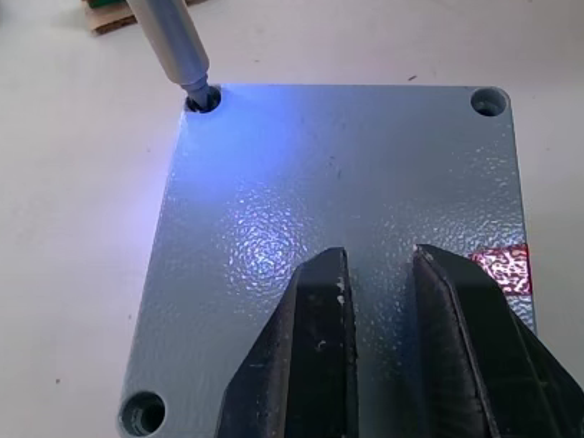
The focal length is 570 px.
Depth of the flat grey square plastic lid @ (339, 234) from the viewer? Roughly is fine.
0.11 meters
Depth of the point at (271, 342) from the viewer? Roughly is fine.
0.08 meters
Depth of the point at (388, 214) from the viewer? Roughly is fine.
0.11 meters
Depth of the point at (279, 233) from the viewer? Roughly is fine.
0.11 meters
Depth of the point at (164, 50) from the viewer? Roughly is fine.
0.11 meters
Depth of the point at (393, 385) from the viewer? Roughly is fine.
0.09 meters
